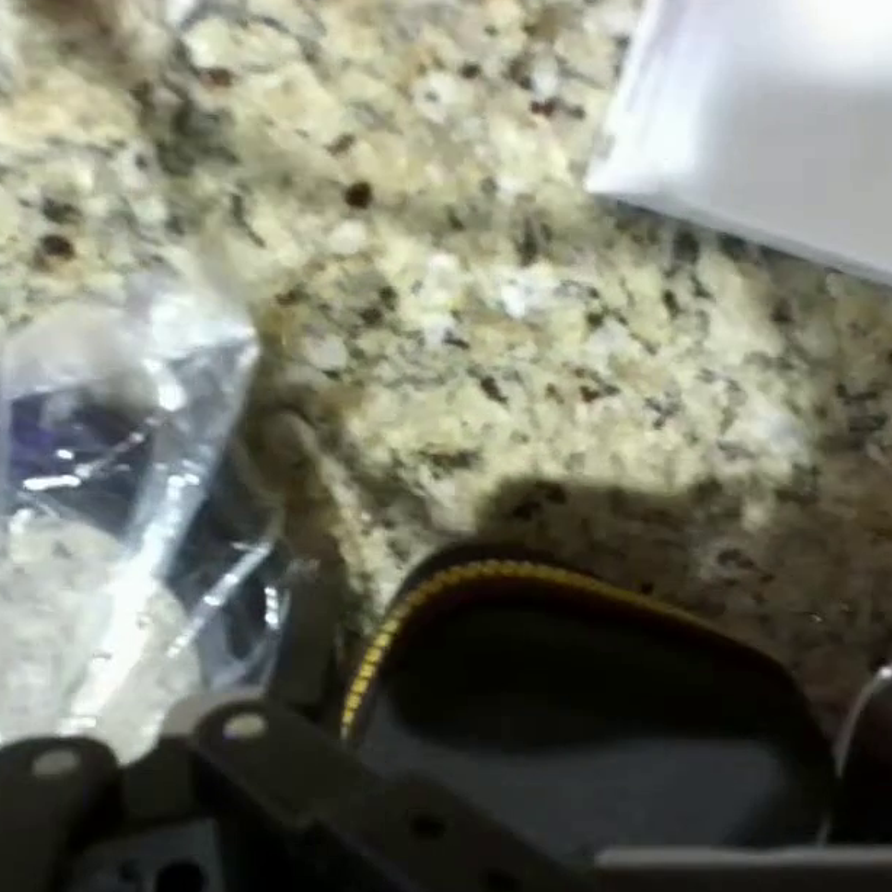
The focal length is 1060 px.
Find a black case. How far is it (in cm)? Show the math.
Position in the image: (592, 724)
Endpoints: (385, 617), (816, 833)
Size in the image = sqrt((816 - 385)^2 + (833 - 617)^2) = 482 px
Physical size: about 9.4 cm
Depth = focal length * physical size / size in the image = 1060 * 9.4 / 482 = 20.7 cm
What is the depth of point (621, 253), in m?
0.225
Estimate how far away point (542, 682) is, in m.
0.191
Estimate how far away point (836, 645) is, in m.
0.263
